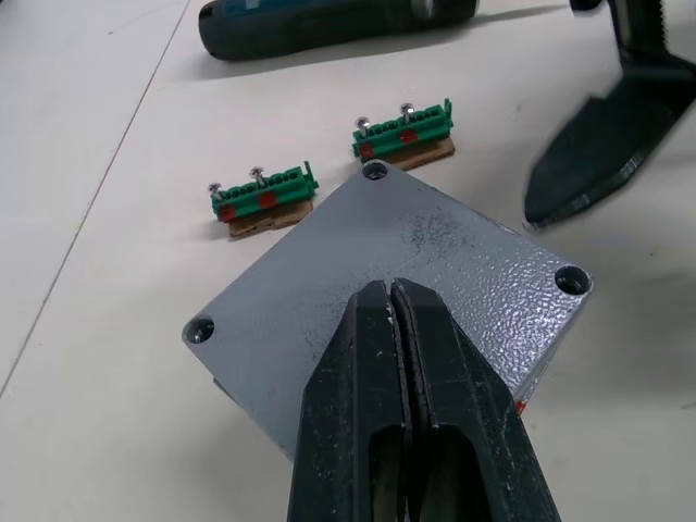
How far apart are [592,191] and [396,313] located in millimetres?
80

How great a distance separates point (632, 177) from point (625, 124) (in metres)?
0.018

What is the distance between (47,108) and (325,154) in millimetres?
210

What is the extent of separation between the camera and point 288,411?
9.6cm

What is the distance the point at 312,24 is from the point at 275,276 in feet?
0.672

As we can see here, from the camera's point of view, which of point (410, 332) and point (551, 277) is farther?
point (551, 277)

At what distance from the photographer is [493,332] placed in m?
0.099

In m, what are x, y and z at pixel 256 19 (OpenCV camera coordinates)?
(-0.054, -0.145, 0.259)

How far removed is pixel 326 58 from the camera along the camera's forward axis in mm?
272

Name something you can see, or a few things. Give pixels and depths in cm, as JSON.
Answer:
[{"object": "lid", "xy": [326, 294], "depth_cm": 11.2}]

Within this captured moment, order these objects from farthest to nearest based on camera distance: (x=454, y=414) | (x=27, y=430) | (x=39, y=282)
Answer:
(x=39, y=282) > (x=27, y=430) > (x=454, y=414)

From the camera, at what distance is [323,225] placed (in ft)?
0.407

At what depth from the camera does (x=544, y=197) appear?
0.135 meters

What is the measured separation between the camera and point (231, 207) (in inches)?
7.73

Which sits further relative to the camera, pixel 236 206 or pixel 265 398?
pixel 236 206

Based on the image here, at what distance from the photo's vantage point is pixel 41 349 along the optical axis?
0.185 metres

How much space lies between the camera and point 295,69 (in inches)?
10.65

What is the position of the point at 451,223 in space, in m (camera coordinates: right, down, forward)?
(0.029, -0.010, 0.118)
